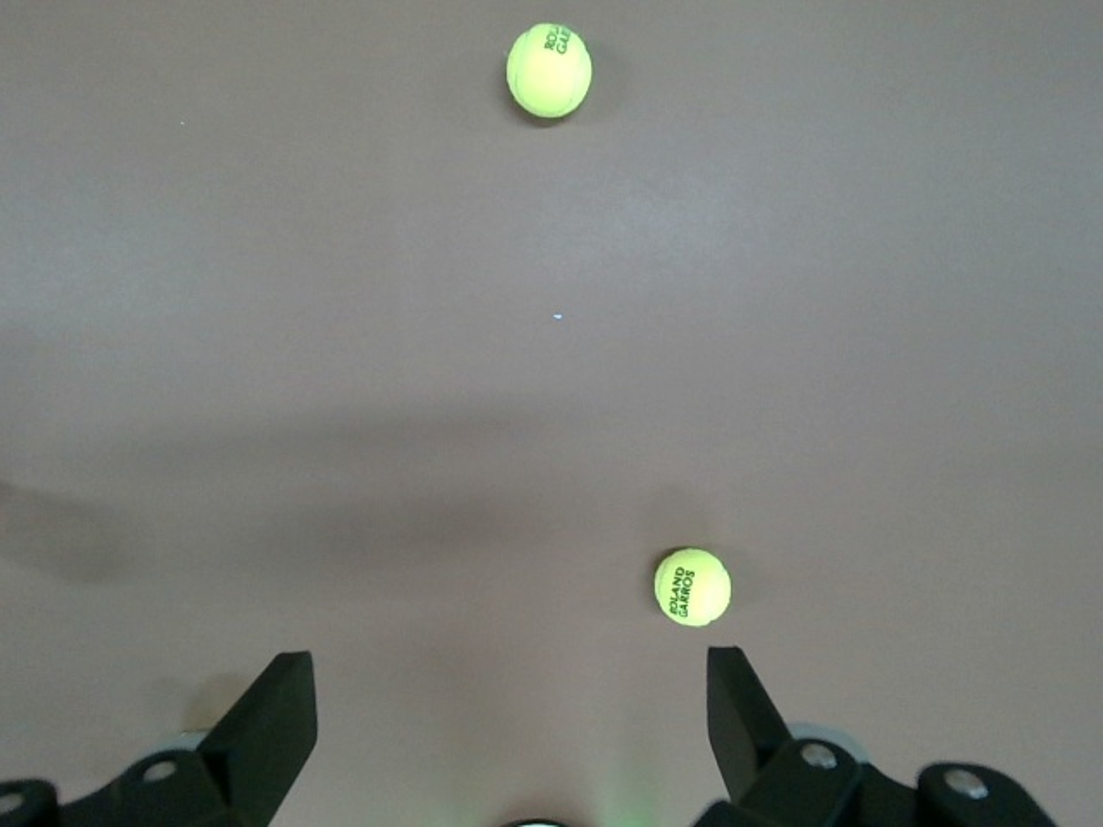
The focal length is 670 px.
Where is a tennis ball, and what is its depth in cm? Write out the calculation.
Position in the image: (548, 69)
Endpoints: (507, 70), (590, 70)
Apparent size = 590 - 507 = 83 px
True size ≈ 6.5 cm
Depth = focal length * true size / apparent size = 670 * 6.5 / 83 = 52.5 cm
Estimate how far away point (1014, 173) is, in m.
0.582
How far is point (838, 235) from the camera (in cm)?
59.1
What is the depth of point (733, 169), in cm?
58.1
